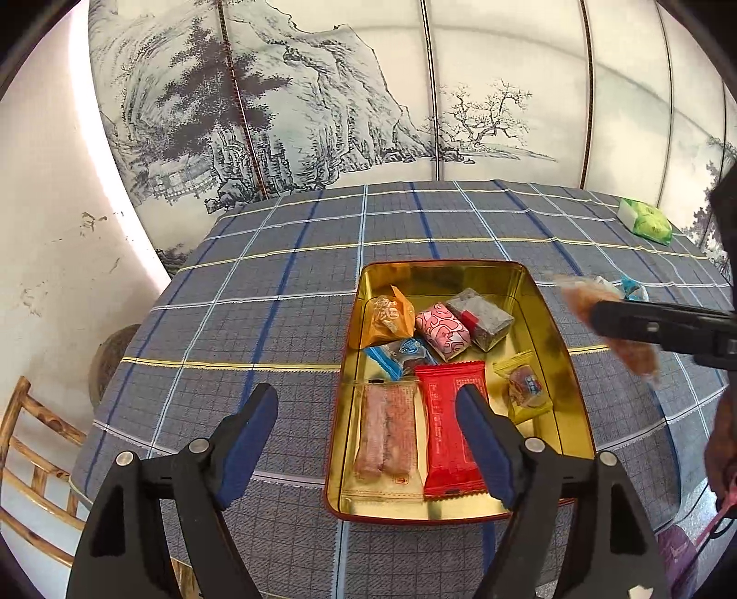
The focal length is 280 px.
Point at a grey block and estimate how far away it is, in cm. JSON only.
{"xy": [482, 318], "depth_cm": 25.1}
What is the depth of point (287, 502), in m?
0.176
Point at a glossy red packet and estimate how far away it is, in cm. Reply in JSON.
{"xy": [449, 438], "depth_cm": 18.7}
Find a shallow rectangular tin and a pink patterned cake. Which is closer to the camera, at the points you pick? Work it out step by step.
Shallow rectangular tin: at (567, 369), depth ~ 17.9 cm
Pink patterned cake: at (442, 330), depth ~ 24.9 cm
Depths: 17.9 < 24.9
Closer to the camera: shallow rectangular tin
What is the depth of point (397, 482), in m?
0.172
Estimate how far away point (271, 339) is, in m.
0.302
